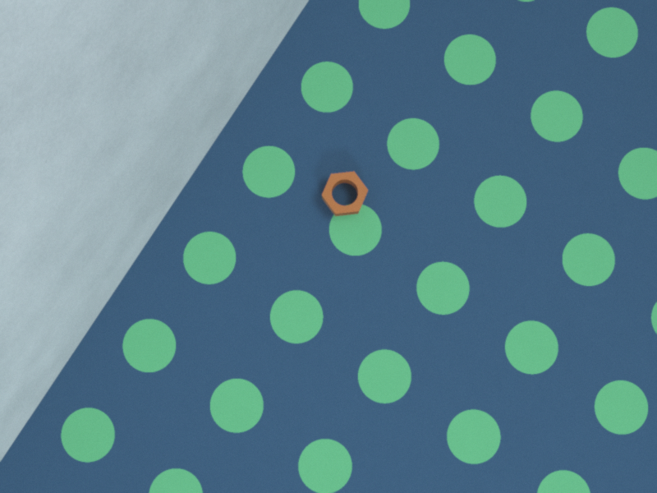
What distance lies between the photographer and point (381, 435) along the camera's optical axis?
11.64 inches

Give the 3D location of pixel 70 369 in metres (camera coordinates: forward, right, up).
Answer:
(0.298, -0.082, -0.039)

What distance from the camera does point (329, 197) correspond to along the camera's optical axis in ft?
0.971

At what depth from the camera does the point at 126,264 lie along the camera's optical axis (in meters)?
0.293

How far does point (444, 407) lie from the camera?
29.7 cm

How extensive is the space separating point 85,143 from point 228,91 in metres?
0.091

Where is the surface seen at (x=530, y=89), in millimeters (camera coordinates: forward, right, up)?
(306, 66, 52)

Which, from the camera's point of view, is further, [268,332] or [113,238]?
[268,332]

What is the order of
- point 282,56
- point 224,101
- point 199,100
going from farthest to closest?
point 282,56
point 224,101
point 199,100

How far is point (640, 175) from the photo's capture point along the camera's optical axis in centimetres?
30.3

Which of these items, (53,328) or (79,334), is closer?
(53,328)

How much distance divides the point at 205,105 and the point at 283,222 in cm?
5.1

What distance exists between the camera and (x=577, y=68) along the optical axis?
0.307 metres

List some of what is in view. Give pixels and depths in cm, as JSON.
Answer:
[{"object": "nut", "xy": [344, 179], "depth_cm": 29.7}]

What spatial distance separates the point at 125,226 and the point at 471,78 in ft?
0.403

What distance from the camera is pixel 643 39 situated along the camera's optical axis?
0.308m

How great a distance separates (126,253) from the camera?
0.285 meters
